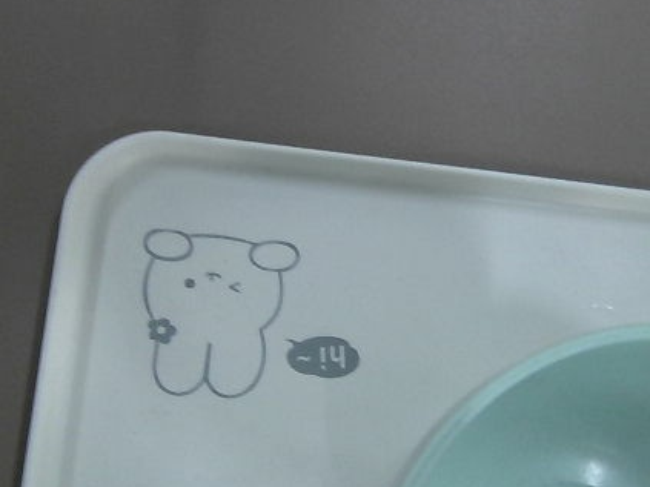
Operator: Depth reading at the point at <326, 163>, in centimetres?
Robot: 28.3 centimeters
Operator: How far into the scene is the point at <447, 11>, counting from the camera, in centimetres?
Robot: 29.8 centimeters
Operator: How far does the camera sit from the point at <242, 60>, in centimetres?
Robot: 28.4 centimeters
Operator: What's the as-the-crow-flies distance from the point at <242, 60> to the point at <243, 229>, in centimetres?
Robot: 6.8 centimeters
Operator: Distance between the point at <254, 266> and the point at <326, 163> please
Give it in centimetres.
Robot: 5.0 centimeters
Operator: how far away is the point at <580, 344> from the point at <56, 311>
Give it in centimetres.
Robot: 18.1 centimeters
Operator: Could you estimate how far the point at <243, 229> is from the camera, in centimetres?
Robot: 27.9 centimeters
